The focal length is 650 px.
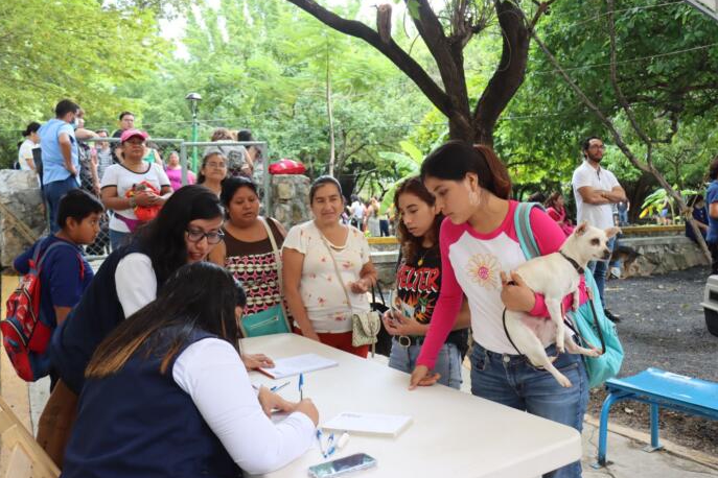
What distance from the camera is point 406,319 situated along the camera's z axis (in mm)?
2796

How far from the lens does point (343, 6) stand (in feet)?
69.3

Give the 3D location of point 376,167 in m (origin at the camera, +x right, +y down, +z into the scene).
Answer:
(0.70, -2.82, 25.44)

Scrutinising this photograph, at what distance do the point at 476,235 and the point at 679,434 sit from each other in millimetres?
2982

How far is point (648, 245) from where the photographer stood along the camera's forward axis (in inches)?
460

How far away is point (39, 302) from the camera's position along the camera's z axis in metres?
3.13

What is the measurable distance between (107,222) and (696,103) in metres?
8.72

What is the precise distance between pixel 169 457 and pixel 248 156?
5892 millimetres

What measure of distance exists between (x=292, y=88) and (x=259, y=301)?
62.2 ft

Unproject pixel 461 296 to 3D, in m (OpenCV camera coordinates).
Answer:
(0.37, 0.21, 2.33)

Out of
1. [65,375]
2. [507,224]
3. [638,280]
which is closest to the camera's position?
[507,224]

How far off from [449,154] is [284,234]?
80.4 inches

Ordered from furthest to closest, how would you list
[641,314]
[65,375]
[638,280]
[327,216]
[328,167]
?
1. [328,167]
2. [638,280]
3. [641,314]
4. [327,216]
5. [65,375]

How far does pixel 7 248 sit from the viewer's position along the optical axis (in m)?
7.21

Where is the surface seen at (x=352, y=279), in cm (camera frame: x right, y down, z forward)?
(-3, 22, 358)

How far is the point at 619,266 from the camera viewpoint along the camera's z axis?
1022 cm

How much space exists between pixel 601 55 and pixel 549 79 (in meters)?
1.03

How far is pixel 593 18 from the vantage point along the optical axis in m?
7.73

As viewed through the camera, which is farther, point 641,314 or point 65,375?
point 641,314

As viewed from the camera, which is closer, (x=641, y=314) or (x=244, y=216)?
(x=244, y=216)

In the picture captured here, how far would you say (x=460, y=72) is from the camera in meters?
4.87

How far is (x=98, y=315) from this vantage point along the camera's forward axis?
2291 mm

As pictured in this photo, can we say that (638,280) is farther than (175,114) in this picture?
No
